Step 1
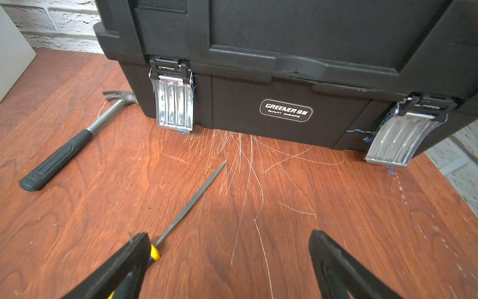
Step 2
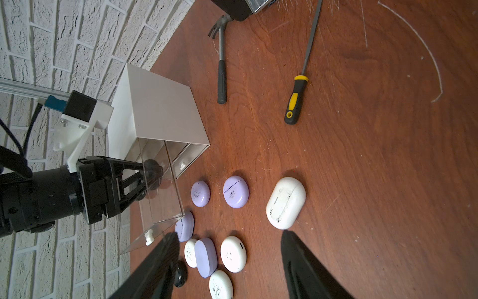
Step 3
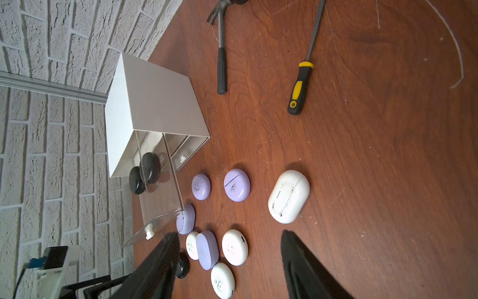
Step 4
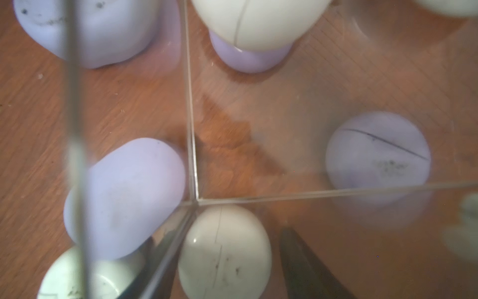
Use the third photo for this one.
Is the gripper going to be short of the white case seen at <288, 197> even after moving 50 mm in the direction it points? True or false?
true
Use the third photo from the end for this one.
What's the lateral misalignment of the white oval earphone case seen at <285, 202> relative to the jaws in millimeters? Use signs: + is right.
67
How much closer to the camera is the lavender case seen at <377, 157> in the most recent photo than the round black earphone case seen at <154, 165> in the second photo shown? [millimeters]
184
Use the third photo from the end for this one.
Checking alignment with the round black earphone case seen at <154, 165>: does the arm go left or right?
left
